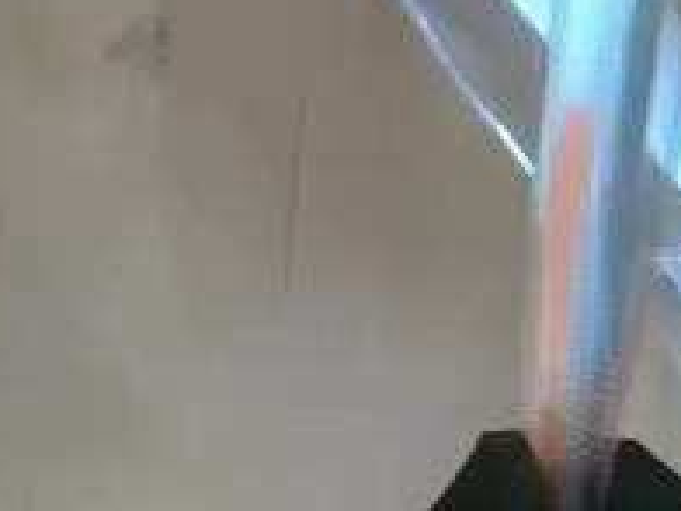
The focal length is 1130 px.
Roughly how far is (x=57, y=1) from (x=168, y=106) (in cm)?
1.8

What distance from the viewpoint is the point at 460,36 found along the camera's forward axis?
0.138 m

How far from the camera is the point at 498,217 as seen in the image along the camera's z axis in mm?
142

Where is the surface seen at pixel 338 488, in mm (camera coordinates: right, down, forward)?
(0, 32, 154)

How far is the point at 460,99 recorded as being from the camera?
14.0cm

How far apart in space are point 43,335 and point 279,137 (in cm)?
4.3

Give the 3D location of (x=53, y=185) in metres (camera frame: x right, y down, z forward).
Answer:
(-0.037, -0.009, 0.151)

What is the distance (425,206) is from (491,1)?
27 millimetres

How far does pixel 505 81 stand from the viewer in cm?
13.8

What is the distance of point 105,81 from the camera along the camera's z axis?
0.147 metres

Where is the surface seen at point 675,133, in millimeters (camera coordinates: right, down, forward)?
(41, -15, 133)

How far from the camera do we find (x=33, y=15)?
0.146 meters

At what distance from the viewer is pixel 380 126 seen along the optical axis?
0.143 meters

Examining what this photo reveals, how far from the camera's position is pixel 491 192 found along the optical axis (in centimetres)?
14.2

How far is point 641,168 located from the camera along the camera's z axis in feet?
0.444
